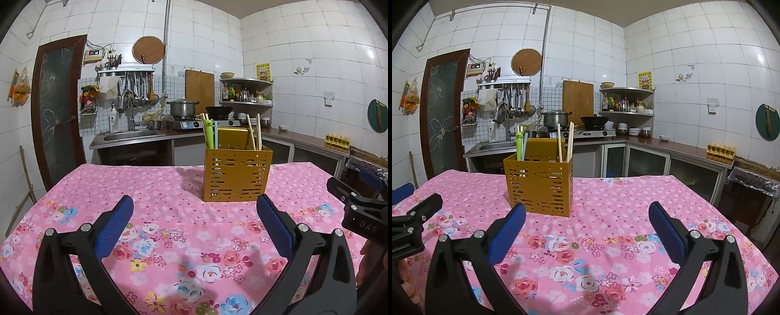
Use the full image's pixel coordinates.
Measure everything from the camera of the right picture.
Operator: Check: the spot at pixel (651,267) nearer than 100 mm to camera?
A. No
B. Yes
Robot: A. No
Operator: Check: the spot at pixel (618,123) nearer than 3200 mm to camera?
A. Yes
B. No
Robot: A. Yes
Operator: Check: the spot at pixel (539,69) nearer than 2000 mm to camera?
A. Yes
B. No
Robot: A. Yes
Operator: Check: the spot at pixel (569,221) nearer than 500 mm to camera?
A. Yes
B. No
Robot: A. Yes
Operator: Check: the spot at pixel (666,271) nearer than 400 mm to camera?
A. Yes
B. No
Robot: A. Yes
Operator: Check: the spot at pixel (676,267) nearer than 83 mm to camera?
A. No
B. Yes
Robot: A. No
